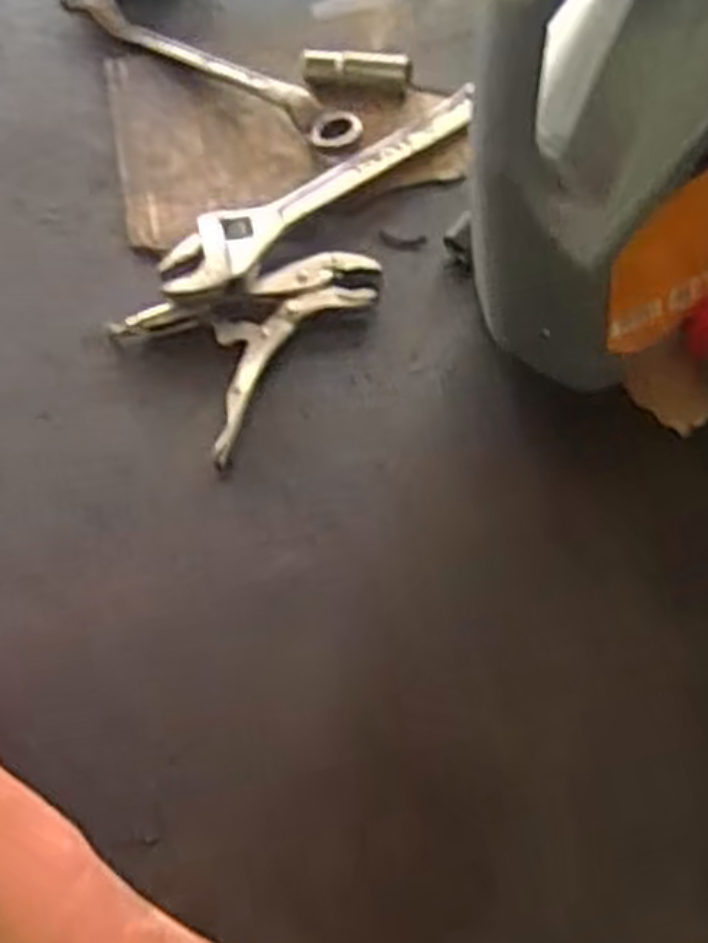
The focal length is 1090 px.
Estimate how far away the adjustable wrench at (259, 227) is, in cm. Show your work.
Edges: (161, 285), (471, 93)
Actual size across the line of sight: about 24.8 cm
Apparent size = sqrt((471 - 161)^2 + (285 - 93)^2) = 365 px
Depth = focal length * actual size / apparent size = 1090 * 24.8 / 365 = 74.1 cm
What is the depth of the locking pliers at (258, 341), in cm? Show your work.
Edges: (109, 335), (380, 265)
Actual size across the line of sight: about 18.2 cm
Apparent size = sqrt((380 - 109)^2 + (335 - 265)^2) = 280 px
Depth = focal length * actual size / apparent size = 1090 * 18.2 / 280 = 70.8 cm
